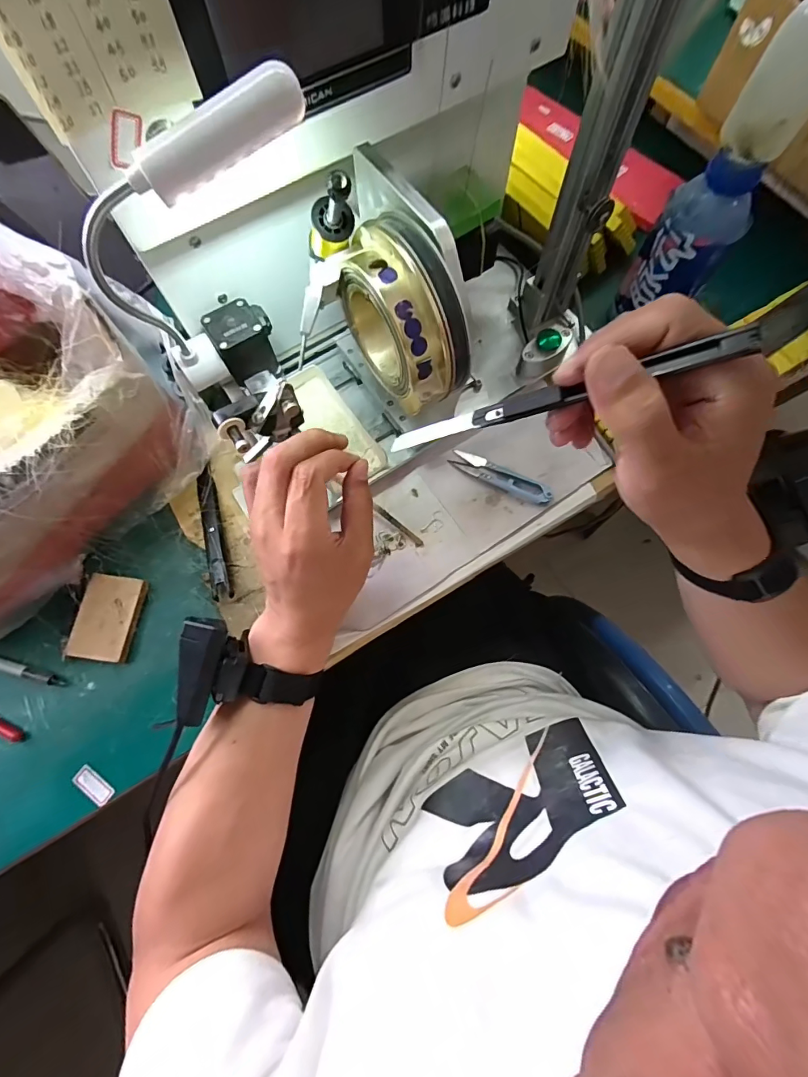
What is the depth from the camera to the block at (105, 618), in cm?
39.5
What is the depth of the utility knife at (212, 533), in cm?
42.4
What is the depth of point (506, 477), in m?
0.431
